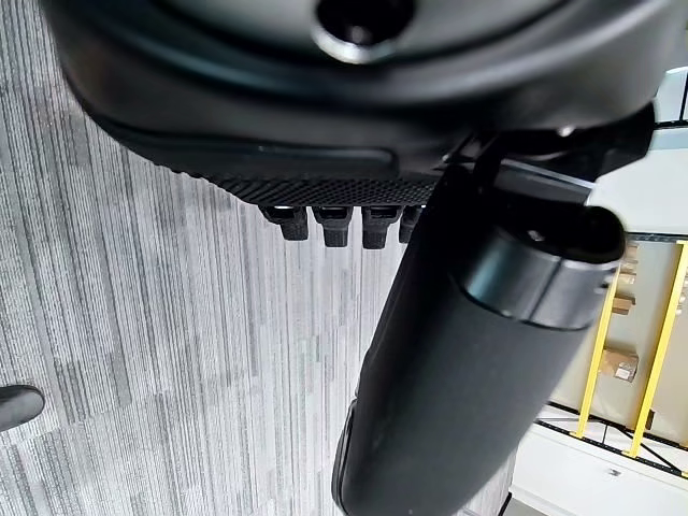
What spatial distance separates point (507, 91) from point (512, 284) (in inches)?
1.18

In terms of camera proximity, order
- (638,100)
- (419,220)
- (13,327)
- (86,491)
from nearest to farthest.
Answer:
(638,100) → (419,220) → (13,327) → (86,491)

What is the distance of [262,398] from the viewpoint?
3.011 feet

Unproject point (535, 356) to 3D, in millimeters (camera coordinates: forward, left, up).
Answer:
(61, -33, -16)

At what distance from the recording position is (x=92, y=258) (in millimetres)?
561

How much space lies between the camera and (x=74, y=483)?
59.5 cm

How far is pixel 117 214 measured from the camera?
576 millimetres

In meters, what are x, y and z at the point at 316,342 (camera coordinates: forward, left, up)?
(1.055, 0.142, -0.229)

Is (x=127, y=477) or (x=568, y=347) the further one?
(x=127, y=477)

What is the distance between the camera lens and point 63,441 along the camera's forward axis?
57.2cm

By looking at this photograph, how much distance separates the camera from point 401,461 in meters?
0.078

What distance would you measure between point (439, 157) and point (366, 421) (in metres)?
0.064

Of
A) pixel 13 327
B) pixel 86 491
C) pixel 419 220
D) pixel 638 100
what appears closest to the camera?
pixel 638 100

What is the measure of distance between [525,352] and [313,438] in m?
1.228

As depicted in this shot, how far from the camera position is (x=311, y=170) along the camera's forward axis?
6.7 cm

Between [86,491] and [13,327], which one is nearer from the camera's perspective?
[13,327]

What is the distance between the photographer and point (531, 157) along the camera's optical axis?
0.061 metres

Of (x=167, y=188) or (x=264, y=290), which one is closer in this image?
(x=167, y=188)

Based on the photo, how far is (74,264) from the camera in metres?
0.544

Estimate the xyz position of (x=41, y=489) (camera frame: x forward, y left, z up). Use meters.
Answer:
(0.556, 0.560, -0.381)

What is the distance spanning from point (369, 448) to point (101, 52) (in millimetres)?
92

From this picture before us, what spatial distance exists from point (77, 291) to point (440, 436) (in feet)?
2.274

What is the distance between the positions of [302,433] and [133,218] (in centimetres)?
83.1
